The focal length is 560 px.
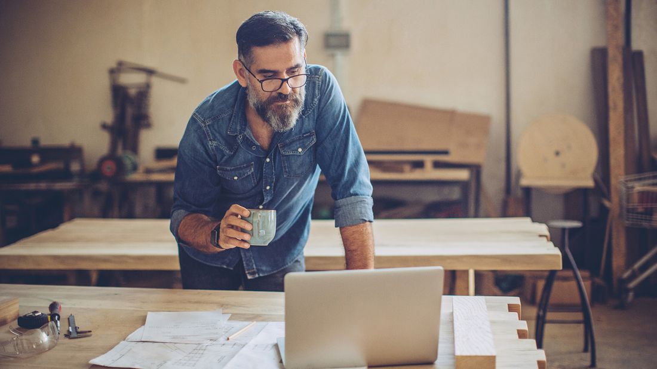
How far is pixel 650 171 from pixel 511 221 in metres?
2.13

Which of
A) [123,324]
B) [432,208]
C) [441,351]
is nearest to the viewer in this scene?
[441,351]

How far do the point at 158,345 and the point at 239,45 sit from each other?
89cm

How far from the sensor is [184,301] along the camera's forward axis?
5.55ft

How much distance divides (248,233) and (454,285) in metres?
1.32

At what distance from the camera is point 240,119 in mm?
1835

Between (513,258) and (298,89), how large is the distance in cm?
112

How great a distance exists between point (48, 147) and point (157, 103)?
1.09 metres

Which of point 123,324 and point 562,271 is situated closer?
point 123,324

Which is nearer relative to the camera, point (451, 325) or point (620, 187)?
point (451, 325)

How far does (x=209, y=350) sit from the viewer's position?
4.34 ft

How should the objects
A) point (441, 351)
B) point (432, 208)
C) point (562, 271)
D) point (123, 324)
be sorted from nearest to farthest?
1. point (441, 351)
2. point (123, 324)
3. point (562, 271)
4. point (432, 208)

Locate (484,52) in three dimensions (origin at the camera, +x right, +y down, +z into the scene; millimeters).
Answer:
(1336, -1136, 4836)

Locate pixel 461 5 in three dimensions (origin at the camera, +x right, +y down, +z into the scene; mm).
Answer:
(1141, -1540, 4832)

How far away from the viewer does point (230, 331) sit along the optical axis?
144 cm

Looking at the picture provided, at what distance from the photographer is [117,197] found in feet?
16.5

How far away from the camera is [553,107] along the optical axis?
475cm

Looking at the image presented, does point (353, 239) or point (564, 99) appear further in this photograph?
point (564, 99)

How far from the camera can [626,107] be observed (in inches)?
168

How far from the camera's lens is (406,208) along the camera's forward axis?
4.64 metres

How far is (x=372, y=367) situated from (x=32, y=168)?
4581 millimetres

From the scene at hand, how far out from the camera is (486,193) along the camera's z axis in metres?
4.87

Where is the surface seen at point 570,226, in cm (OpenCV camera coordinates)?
(122, 21, 284)
